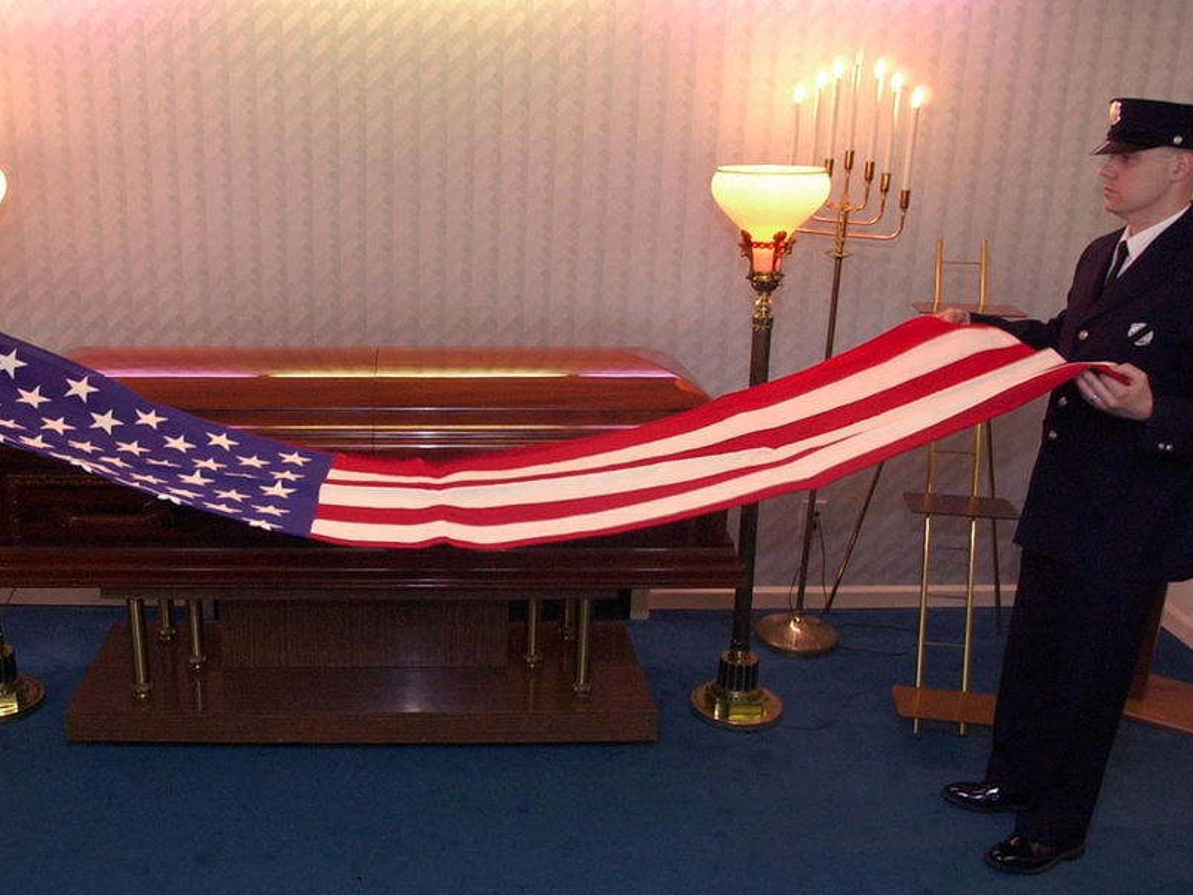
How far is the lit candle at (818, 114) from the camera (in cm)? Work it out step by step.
Opposite edges: (821, 70), (820, 166)
True span ≈ 29.3 cm
Apparent span = √((821 - 820)² + (166 - 70)²) = 96 px
Focal length ≈ 1220 px
Distance = focal length · true span / apparent span = 1220 · 29.3 / 96 = 372.4 cm
